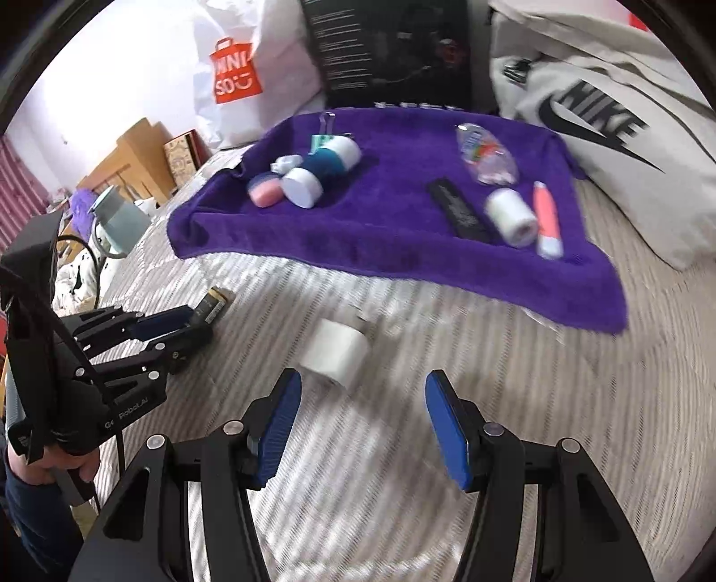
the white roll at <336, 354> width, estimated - 2.9 centimeters
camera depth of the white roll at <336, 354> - 13.1 centimeters
